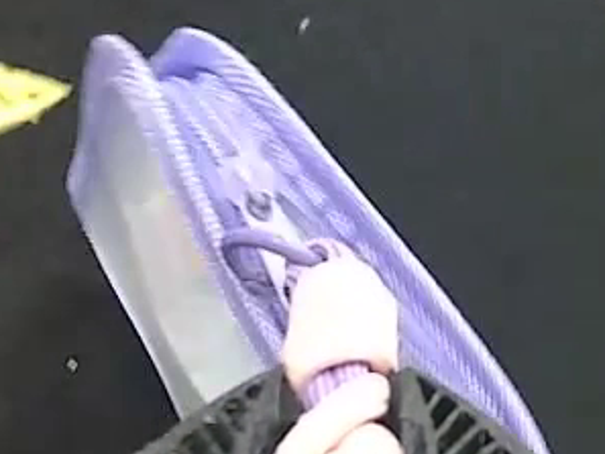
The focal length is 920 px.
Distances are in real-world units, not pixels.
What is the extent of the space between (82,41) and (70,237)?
0.096 meters

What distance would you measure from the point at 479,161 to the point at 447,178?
22 mm

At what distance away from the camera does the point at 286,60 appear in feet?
1.493

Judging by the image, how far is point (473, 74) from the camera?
482 mm

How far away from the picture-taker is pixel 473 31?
494 mm

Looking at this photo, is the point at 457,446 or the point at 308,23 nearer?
the point at 457,446

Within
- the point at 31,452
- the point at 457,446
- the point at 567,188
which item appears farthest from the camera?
the point at 567,188

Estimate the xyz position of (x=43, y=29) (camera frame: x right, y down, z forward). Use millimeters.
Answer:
(-114, -88, 428)

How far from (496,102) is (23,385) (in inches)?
10.55

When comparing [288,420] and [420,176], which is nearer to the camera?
[288,420]

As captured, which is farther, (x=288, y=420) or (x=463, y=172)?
(x=463, y=172)

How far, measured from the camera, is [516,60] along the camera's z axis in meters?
0.494

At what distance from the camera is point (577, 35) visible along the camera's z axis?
1.681 ft

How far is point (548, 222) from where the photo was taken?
0.456 m

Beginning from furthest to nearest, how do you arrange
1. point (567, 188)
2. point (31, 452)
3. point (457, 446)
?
point (567, 188) → point (31, 452) → point (457, 446)

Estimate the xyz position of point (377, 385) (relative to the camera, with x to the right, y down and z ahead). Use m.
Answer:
(0.011, 0.022, 0.129)

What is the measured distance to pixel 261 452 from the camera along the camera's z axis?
0.120 metres

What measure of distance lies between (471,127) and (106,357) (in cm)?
21.4

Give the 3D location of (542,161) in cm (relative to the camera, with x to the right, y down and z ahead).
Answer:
(12.5, -3.4, 47.1)

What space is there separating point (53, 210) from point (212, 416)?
0.289 metres

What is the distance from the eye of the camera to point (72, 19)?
434mm

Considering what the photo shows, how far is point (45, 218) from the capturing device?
1.287ft
